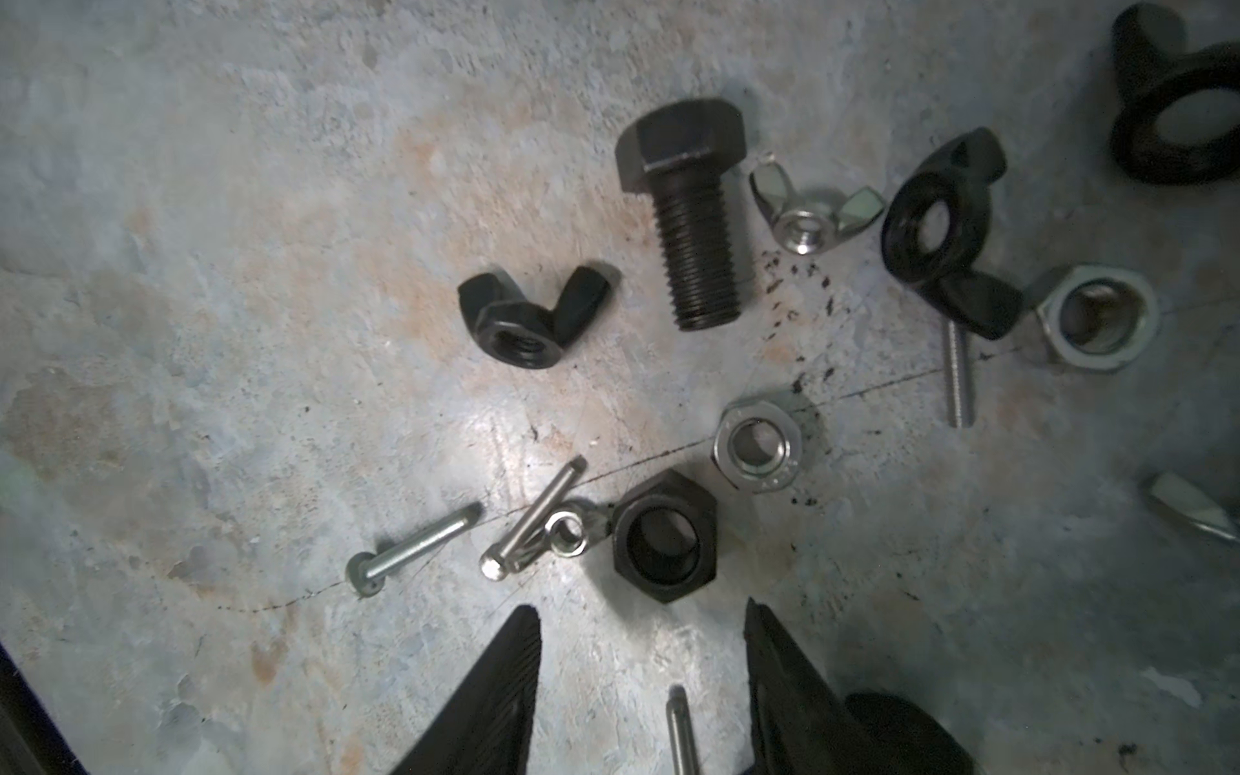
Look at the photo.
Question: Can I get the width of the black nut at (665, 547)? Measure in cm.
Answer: roughly 2.3 cm

